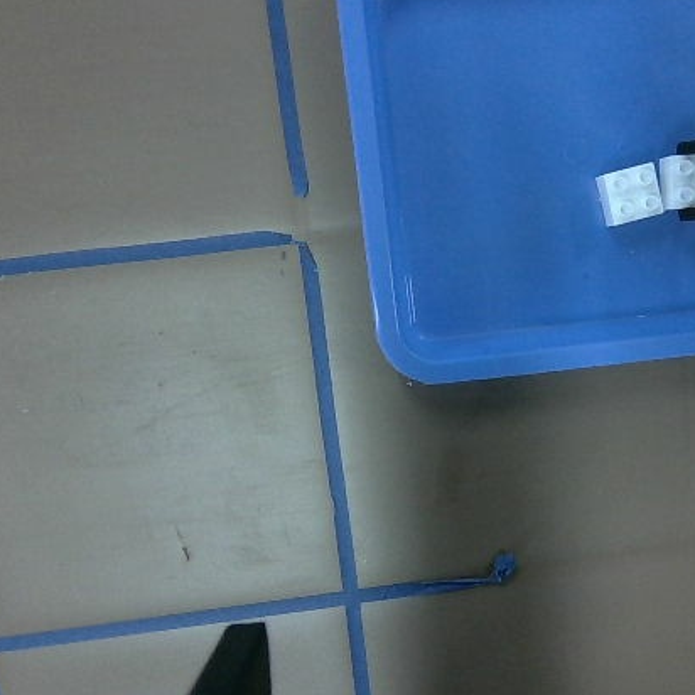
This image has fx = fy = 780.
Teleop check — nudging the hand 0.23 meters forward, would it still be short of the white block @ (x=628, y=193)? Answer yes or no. yes
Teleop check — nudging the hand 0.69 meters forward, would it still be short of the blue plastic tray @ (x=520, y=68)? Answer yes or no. no
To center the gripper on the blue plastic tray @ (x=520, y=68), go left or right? right
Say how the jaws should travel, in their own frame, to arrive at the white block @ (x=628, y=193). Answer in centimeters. right by 9.4 centimeters, up by 11.6 centimeters and forward by 33.8 centimeters
